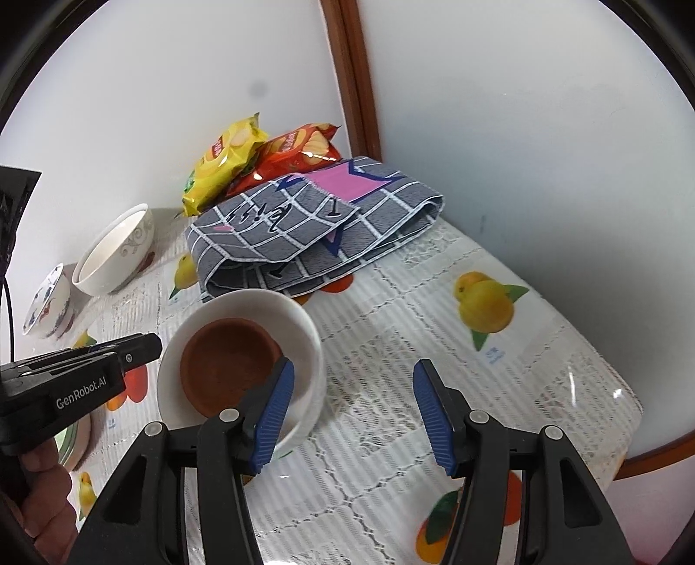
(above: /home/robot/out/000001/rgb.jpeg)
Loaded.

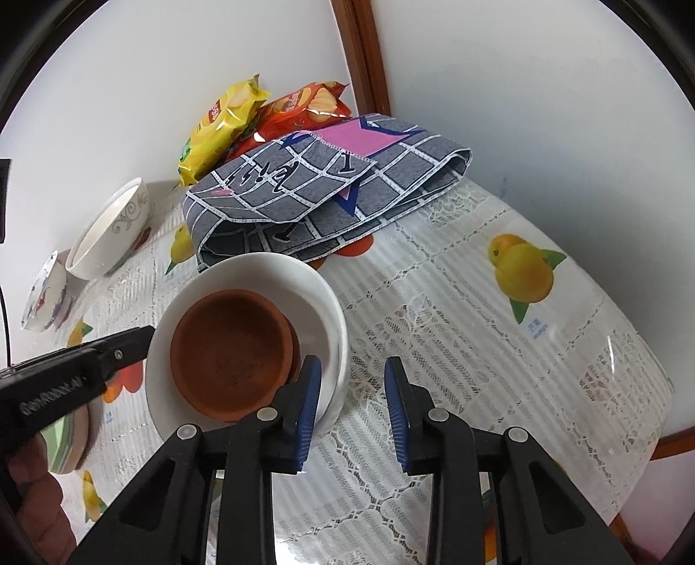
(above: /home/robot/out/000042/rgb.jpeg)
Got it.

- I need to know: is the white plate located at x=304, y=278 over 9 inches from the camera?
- nope
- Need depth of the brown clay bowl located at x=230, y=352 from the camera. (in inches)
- Depth: 5.6 inches.
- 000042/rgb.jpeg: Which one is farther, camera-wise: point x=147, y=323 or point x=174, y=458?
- Point x=147, y=323 is further away.
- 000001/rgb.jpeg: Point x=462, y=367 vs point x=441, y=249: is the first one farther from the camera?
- nope
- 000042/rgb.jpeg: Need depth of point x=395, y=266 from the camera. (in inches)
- Looks like 7.8 inches.
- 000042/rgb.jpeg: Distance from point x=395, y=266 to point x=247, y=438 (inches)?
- Close to 6.3 inches.
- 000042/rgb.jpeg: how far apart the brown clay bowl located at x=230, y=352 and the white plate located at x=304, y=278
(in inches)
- approx 2.4 inches
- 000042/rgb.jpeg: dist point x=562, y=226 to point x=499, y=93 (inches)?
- Somewhere around 7.9 inches.
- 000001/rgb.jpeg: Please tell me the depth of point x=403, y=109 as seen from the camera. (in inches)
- About 15.6 inches.
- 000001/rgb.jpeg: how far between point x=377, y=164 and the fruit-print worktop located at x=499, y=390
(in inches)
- Roughly 11.7 inches in a straight line.
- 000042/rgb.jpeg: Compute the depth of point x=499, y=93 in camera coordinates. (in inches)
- 9.3 inches.
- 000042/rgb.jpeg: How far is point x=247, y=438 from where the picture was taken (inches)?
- The camera is 2.5 inches from point x=247, y=438.
